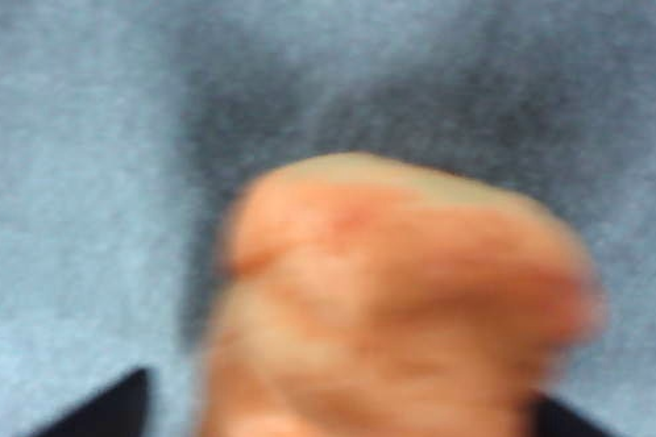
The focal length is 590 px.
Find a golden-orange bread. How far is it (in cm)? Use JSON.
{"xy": [402, 304], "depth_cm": 8.5}
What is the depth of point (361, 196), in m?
0.089
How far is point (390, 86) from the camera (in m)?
0.111
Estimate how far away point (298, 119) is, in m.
0.115
